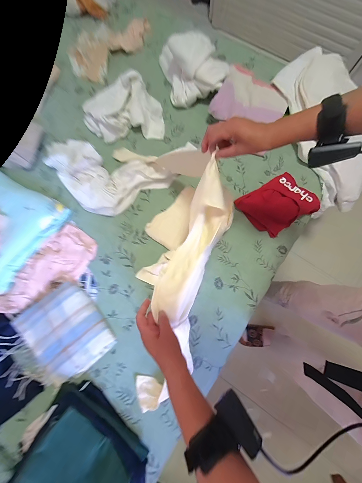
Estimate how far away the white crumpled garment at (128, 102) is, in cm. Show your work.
Edge pixels: (82, 108), (162, 108)
True size ≈ 31.6 cm
Size in the image = 162 - 82 = 80 px
Focal length ≈ 200 px
Depth = focal length · true size / size in the image = 200 · 31.6 / 80 = 79.0 cm
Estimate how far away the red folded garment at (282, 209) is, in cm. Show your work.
Edge pixels: (253, 226), (310, 191)
True size ≈ 24.2 cm
Size in the image = √((310 - 253)² + (226 - 191)²) = 67 px
Depth = focal length · true size / size in the image = 200 · 24.2 / 67 = 72.2 cm
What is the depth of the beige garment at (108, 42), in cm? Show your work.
Edge pixels: (80, 77), (143, 18)
True size ≈ 38.5 cm
Size in the image = √((143 - 80)² + (77 - 18)²) = 86 px
Depth = focal length · true size / size in the image = 200 · 38.5 / 86 = 89.5 cm
